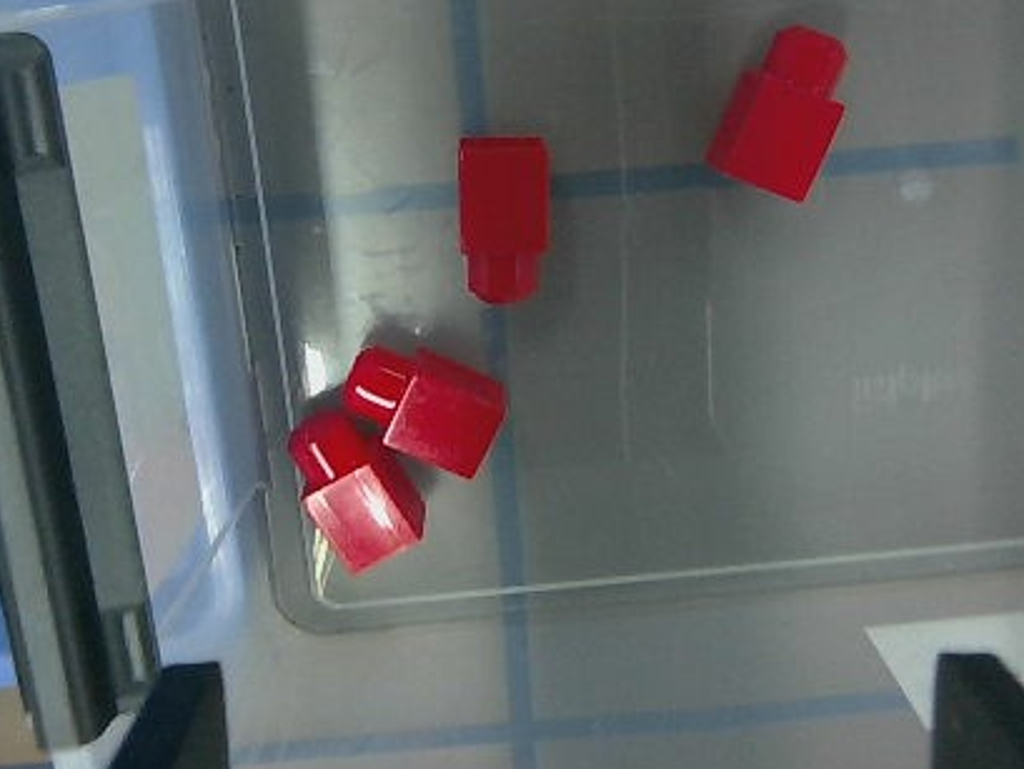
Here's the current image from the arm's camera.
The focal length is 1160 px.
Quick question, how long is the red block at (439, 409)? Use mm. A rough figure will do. roughly 55 mm
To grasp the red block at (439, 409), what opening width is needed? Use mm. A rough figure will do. roughly 37 mm
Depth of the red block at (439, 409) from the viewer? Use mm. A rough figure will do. roughly 411 mm
